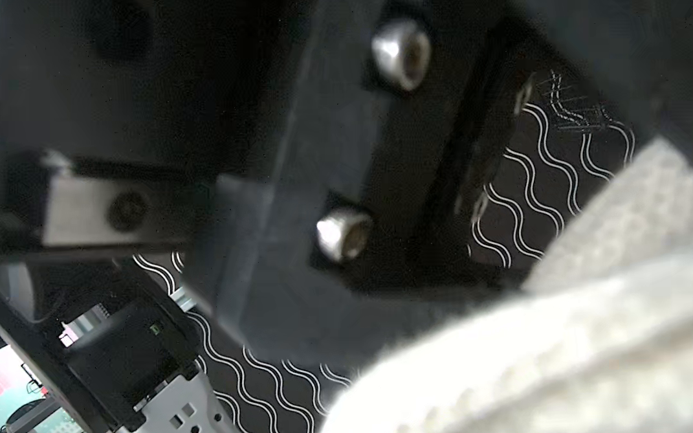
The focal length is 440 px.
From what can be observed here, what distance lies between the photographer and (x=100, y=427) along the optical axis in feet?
1.03

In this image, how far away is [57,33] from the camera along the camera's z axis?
47mm

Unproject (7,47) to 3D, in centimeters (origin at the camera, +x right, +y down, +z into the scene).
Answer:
(-3.2, -1.5, 4.6)

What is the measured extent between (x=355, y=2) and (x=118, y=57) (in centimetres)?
2.7

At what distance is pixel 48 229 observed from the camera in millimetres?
61

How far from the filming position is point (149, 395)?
1.109ft

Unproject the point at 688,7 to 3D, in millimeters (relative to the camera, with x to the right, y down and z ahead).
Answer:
(33, -19, 40)

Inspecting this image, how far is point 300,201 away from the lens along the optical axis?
0.188 feet

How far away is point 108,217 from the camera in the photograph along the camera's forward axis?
0.07m

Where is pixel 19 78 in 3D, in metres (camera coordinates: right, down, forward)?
(-0.032, -0.012, 0.047)

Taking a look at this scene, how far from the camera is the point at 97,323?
1.165 ft

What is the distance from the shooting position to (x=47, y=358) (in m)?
0.31

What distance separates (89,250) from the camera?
0.07 m
